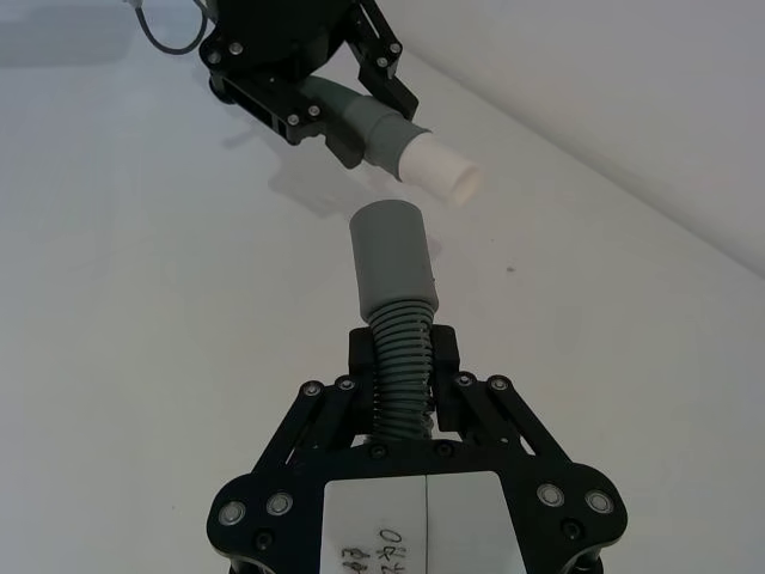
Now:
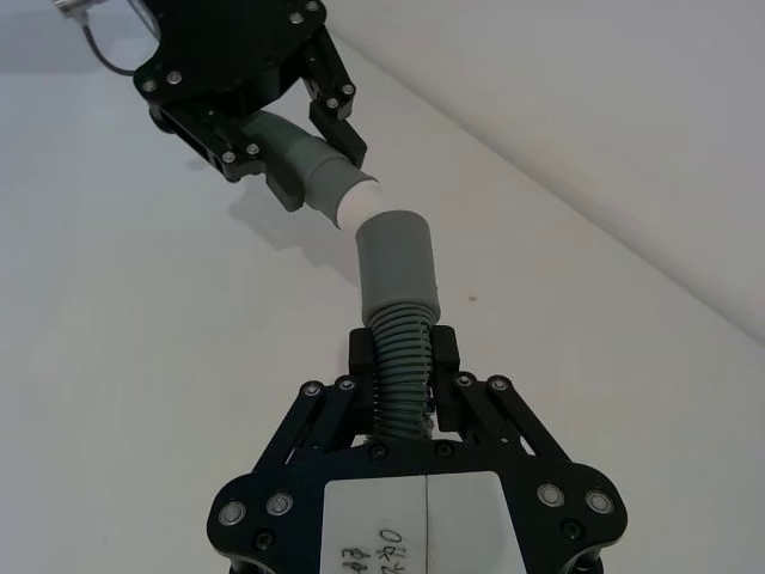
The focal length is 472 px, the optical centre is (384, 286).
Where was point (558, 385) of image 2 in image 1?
[600, 351]
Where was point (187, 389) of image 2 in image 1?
[231, 367]
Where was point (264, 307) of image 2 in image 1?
[301, 285]
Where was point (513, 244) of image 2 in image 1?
[545, 213]
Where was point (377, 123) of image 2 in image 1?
hidden
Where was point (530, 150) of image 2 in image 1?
[558, 117]
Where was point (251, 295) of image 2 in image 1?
[287, 274]
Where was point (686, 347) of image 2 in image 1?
[729, 309]
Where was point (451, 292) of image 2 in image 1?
[486, 263]
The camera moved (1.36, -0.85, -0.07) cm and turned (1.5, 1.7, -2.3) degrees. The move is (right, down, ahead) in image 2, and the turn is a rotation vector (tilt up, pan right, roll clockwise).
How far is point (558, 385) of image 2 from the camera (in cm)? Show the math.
In image 1: (600, 351)
Lens distortion: small
Without the rotation = (600, 351) rotated by (-1.5, -1.7, 2.3) degrees = (581, 371)
Shift in x = 581 - 558 = 23 px
Pixels from centre = 581 - 384 = 197 px
Depth = (focal length * move right - pixels from centre * move ahead) / shift = (472 * 1.36 - 197 * (-0.07)) / 23 = (641.92 - (-13.79)) / 23 = 655.71 / 23 = 28.5 cm
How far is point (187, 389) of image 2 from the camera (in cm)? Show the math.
In image 1: (231, 367)
Lens distortion: small
Without the rotation = (231, 367) rotated by (-1.5, -1.7, 2.3) degrees = (211, 374)
Shift in x = 211 - 187 = 24 px
Pixels from centre = 211 - 384 = -173 px
Depth = (focal length * move right - pixels from centre * move ahead) / shift = (472 * 1.36 - (-173) * (-0.07)) / 24 = (641.92 - 12.11) / 24 = 629.81 / 24 = 26.2 cm
